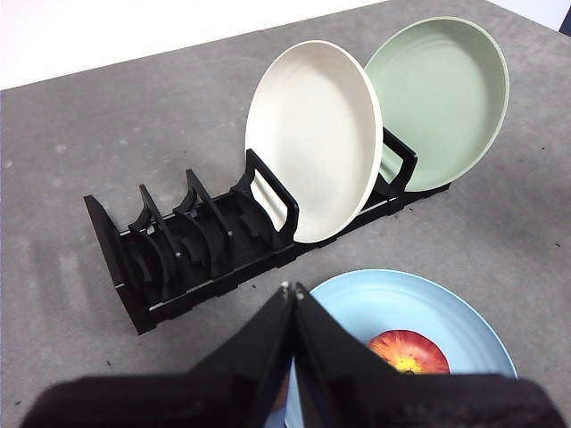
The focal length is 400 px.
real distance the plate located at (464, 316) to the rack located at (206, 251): 256 millimetres
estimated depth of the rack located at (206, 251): 416 millimetres
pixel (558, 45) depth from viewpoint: 795 millimetres
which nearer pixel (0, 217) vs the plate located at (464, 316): the plate located at (464, 316)
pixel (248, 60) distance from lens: 729 millimetres
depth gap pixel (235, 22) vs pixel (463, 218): 286 millimetres
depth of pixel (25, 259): 428 millimetres
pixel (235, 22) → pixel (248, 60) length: 101 millimetres
